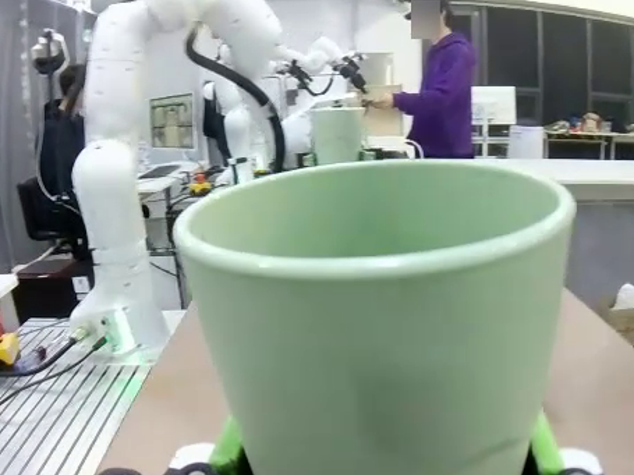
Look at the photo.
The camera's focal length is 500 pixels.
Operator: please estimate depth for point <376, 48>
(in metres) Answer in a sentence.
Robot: It's 5.64 metres away.
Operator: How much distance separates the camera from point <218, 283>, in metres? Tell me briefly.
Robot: 0.07 metres, roughly.
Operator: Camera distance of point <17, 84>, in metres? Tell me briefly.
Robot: 3.89 metres.
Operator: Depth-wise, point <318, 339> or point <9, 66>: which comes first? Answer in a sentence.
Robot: Point <318, 339> is nearer the lens.
